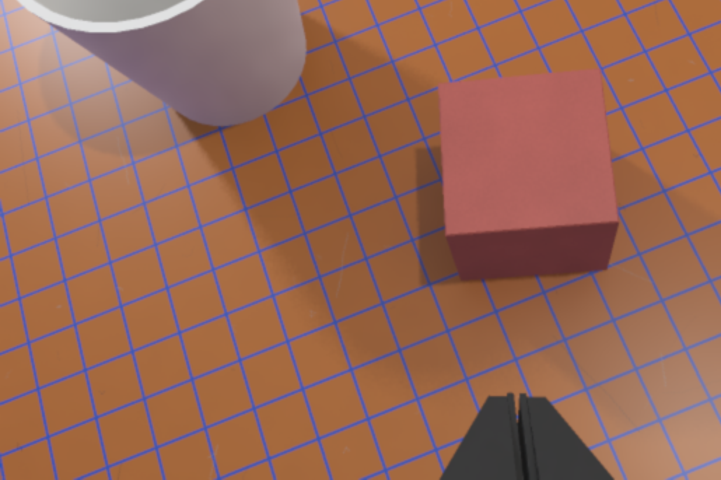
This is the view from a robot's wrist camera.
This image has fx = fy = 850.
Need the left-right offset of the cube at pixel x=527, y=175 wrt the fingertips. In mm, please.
right 11 mm
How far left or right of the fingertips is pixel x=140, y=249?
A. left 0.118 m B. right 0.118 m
A.
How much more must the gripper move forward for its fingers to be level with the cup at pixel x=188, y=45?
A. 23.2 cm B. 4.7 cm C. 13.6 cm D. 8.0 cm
C.
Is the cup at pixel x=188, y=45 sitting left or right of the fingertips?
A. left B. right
A.
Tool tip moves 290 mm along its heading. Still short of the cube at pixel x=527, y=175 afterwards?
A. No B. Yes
A.
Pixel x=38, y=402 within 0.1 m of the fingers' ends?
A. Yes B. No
B.
